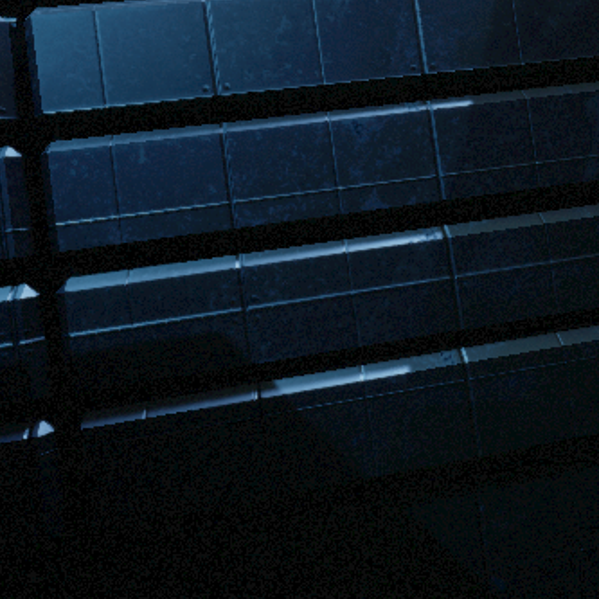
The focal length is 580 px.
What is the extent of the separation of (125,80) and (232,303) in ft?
5.64

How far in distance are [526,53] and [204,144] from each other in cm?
247

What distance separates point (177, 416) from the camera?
427cm

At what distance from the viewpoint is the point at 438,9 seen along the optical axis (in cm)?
389

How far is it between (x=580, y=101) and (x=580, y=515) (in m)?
3.20

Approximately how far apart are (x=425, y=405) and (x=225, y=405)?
4.60 feet

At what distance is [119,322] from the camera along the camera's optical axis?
4.20m

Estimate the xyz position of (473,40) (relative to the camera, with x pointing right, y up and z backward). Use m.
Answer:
(1.30, 1.92, -3.91)

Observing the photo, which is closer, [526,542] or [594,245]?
[594,245]

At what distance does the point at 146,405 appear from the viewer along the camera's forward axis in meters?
4.33

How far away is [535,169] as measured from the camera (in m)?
4.02

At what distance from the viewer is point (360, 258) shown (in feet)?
13.5

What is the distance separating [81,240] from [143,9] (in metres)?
1.65

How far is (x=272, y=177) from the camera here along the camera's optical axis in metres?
4.06

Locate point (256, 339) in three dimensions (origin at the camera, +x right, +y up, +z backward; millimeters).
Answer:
(-272, -253, -4198)

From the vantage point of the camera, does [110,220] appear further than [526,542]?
No

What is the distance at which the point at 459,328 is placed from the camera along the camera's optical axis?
417 centimetres

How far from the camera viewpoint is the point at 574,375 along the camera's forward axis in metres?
4.19

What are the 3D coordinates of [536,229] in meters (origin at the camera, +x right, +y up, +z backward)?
(1.78, 0.51, -4.07)

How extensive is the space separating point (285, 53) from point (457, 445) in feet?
10.1
